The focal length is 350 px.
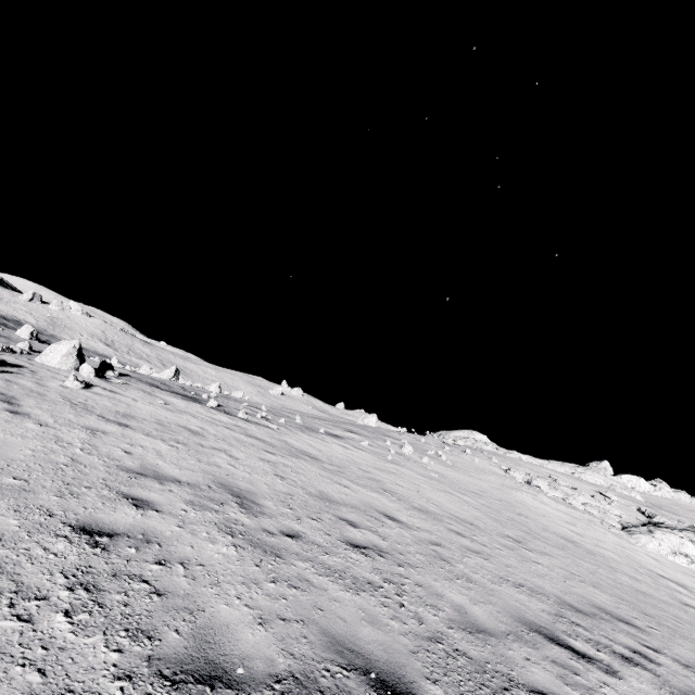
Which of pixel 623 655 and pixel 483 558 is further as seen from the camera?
pixel 483 558

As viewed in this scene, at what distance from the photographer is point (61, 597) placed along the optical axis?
2.91m

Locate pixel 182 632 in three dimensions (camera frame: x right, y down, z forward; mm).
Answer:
(-1423, 2466, 3006)

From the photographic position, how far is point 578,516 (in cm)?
1964

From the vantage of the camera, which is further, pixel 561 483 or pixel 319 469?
pixel 561 483

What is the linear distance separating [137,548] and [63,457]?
2726mm

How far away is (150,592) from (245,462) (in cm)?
565

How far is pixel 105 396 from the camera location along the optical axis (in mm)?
10578

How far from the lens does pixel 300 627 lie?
3611 millimetres

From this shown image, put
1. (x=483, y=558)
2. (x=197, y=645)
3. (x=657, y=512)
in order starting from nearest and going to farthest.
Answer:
(x=197, y=645), (x=483, y=558), (x=657, y=512)

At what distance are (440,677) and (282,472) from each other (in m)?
6.10

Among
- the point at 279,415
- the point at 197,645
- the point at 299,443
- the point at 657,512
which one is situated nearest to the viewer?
the point at 197,645

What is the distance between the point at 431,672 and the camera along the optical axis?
12.2ft

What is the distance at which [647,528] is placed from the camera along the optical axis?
20.1 m

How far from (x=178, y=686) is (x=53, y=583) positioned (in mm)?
1481

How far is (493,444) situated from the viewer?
39.3 meters

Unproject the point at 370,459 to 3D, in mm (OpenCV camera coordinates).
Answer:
(1058, 5092, 15742)

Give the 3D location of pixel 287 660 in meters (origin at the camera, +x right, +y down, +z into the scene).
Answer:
(-0.54, 2.81, 3.11)

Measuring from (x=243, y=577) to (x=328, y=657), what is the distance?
1.33 metres

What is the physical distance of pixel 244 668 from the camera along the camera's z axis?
9.43ft

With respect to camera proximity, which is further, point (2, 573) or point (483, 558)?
point (483, 558)

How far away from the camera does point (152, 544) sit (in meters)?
4.10

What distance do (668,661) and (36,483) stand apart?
11228 millimetres
